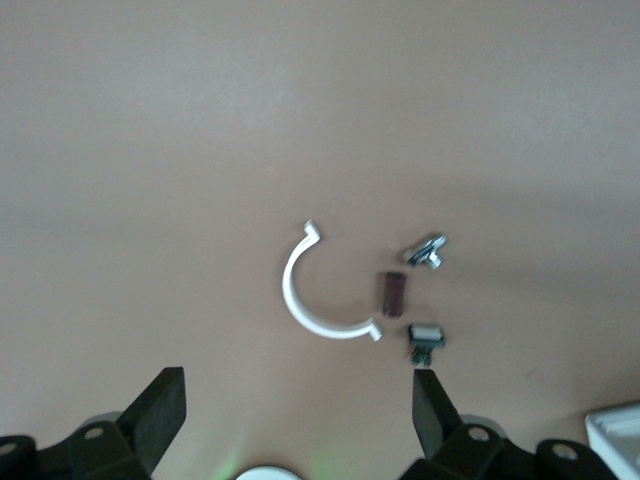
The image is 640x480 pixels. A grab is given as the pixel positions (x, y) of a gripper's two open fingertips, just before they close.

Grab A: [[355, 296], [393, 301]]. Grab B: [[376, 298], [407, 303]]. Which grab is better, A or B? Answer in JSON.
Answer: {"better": "B", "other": "finger_hits_object"}

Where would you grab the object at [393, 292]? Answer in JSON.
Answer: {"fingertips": [[376, 290], [409, 294]]}

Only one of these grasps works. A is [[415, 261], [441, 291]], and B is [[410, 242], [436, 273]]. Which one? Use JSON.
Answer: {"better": "B", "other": "finger_hits_object"}

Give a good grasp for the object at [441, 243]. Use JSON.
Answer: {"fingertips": [[416, 238], [439, 270]]}

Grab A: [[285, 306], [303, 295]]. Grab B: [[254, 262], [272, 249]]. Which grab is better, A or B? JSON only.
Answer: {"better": "A", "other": "misses"}

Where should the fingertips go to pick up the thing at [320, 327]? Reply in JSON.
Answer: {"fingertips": [[288, 310], [306, 300]]}

